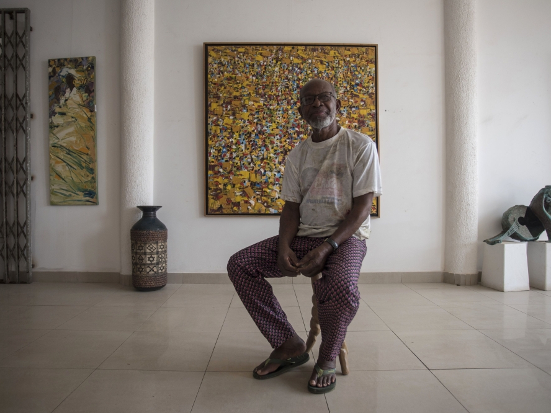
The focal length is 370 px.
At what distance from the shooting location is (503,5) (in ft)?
13.1

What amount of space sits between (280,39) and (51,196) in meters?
2.99

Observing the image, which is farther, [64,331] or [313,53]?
[313,53]

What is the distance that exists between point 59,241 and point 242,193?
81.8 inches

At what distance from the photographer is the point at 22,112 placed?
3.94 metres

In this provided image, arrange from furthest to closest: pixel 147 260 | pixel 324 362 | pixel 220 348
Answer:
pixel 147 260
pixel 220 348
pixel 324 362

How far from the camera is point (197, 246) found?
395 centimetres

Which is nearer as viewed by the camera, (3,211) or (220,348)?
(220,348)

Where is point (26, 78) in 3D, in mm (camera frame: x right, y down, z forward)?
(-2650, -1362, 3877)

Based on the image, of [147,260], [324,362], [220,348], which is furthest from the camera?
[147,260]

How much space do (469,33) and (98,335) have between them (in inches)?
171

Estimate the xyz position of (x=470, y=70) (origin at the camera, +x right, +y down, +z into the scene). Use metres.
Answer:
(2.01, -1.41, 3.85)

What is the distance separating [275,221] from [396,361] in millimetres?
2145

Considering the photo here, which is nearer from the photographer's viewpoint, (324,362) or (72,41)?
(324,362)

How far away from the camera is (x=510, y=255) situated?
3566mm

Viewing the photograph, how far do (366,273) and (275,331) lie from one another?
2.30 meters

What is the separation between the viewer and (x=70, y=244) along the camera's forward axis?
3978 mm

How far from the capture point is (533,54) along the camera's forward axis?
4.01m

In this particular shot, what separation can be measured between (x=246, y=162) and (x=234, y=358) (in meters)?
2.26

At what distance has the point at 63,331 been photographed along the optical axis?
2.45 m

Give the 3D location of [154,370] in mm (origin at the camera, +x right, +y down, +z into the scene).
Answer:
(-620, 843, 1884)

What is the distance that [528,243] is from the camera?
3809 mm

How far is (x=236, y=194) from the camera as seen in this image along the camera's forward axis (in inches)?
154
